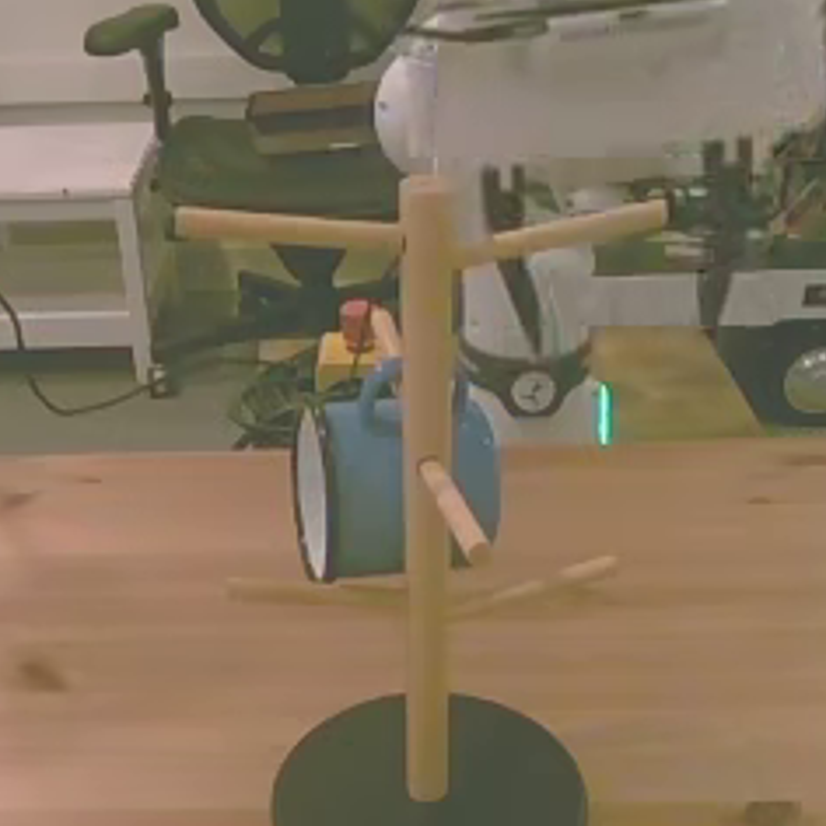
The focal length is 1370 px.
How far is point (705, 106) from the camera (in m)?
0.653
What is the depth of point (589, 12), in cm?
62.9
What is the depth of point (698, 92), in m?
0.651
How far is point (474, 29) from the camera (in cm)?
64.0
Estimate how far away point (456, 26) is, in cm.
63.7
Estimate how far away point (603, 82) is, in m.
0.651
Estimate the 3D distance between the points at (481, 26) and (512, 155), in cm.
6.2
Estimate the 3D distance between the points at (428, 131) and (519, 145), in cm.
4.5
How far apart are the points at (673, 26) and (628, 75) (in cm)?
2.9
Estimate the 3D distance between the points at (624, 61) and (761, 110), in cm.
7.0
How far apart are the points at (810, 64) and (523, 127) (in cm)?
13.6
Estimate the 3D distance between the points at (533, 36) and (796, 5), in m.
0.121
